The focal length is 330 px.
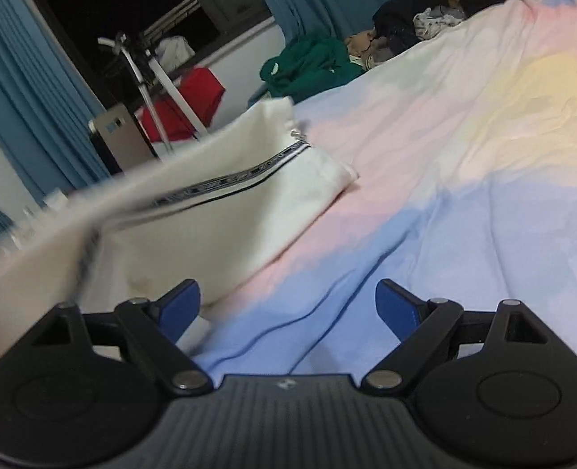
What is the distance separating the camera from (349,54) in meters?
1.135

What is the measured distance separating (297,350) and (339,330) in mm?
36

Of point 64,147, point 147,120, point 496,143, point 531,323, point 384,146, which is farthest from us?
point 64,147

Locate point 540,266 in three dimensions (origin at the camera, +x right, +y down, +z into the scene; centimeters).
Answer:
(17.3, 2.6, 18.0)

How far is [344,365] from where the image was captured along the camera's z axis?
22.2 centimetres

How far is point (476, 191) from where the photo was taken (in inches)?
10.39

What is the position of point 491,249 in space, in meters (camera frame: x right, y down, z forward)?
(0.153, 0.014, 0.218)

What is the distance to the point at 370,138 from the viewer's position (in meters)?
0.414

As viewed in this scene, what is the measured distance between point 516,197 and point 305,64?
3.542ft

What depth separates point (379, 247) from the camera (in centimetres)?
27.9

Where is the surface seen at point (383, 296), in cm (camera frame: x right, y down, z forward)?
(3.6, 2.4, 12.1)

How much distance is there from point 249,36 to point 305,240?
144.7cm

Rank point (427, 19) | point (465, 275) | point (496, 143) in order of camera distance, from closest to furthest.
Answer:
point (465, 275)
point (496, 143)
point (427, 19)

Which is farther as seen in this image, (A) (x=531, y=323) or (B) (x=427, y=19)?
(B) (x=427, y=19)

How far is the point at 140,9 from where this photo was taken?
1.475 meters

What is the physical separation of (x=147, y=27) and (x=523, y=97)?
198.4 centimetres

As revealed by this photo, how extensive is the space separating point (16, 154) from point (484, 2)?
8.375 feet

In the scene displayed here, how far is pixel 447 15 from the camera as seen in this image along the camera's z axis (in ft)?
3.295

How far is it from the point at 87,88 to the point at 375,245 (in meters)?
2.022

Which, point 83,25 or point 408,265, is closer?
point 408,265

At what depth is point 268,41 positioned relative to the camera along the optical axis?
141.5 centimetres

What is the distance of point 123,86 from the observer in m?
1.798

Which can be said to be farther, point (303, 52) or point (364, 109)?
point (303, 52)
